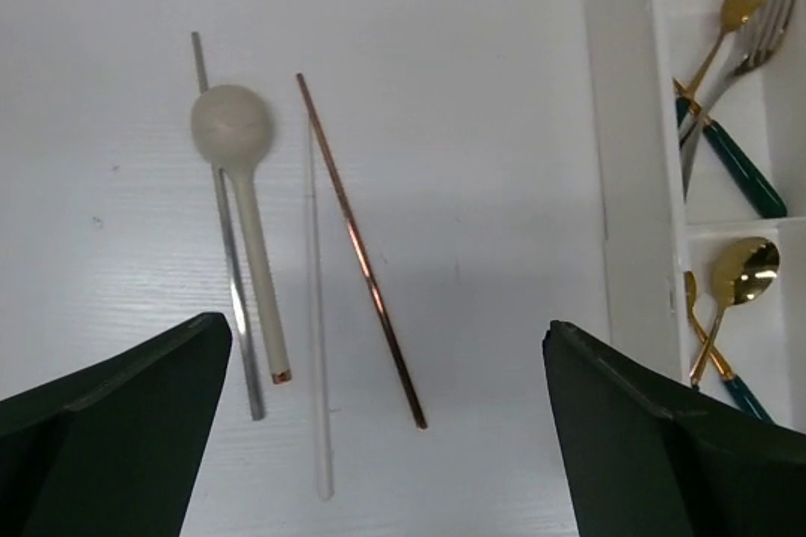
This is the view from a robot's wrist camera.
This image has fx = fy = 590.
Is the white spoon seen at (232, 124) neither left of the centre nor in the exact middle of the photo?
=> no
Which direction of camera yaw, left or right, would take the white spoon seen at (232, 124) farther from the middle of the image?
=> right
